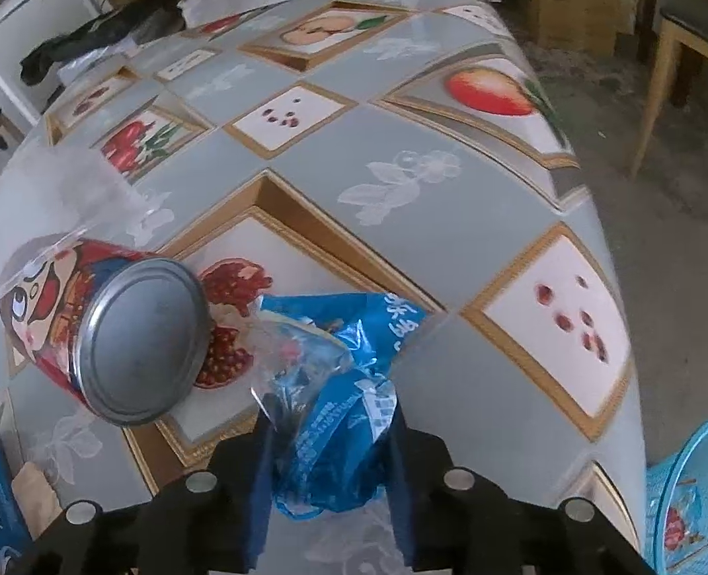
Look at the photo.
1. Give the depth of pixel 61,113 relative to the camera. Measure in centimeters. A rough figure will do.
40cm.
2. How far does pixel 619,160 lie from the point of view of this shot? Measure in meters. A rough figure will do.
0.77m.
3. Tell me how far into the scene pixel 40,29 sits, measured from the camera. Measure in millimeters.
1151mm.
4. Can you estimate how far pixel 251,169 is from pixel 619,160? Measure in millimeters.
904mm.
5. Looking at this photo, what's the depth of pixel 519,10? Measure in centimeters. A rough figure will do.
112cm.
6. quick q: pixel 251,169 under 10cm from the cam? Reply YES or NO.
NO.
